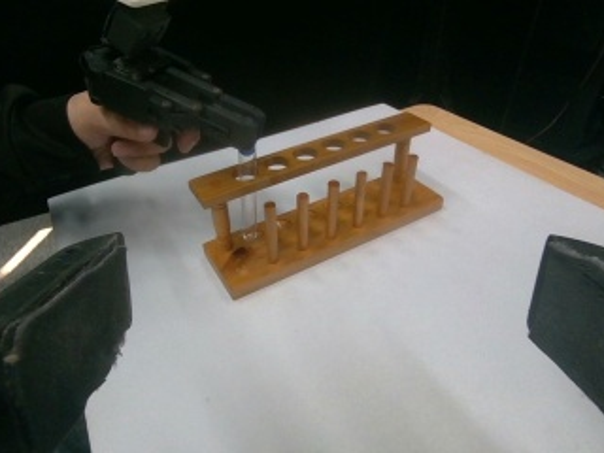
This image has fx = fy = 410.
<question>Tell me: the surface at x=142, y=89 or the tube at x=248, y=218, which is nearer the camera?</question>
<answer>Closer: the surface at x=142, y=89</answer>
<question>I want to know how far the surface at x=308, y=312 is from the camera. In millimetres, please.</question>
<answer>331 millimetres, roughly.</answer>
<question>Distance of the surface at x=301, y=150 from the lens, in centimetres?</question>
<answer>37.1 centimetres or so.</answer>
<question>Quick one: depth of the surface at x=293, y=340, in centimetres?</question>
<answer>Looks like 31.0 centimetres.</answer>
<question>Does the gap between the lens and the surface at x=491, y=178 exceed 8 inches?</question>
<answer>Yes.</answer>
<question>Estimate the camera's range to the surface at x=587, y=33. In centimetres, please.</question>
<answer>Roughly 121.7 centimetres.</answer>
